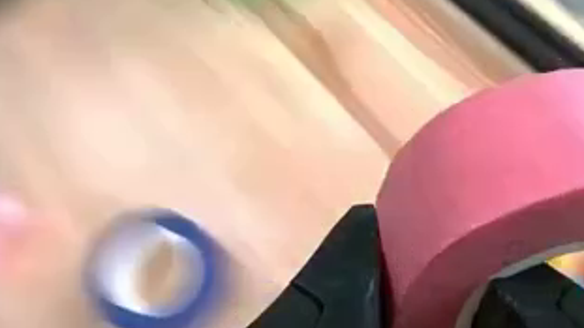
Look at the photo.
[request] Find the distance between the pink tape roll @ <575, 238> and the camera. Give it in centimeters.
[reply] About 7.0 cm from the camera.
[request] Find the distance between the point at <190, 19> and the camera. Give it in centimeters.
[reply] About 41.2 cm from the camera.
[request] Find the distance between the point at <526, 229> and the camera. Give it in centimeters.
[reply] About 6.9 cm from the camera.
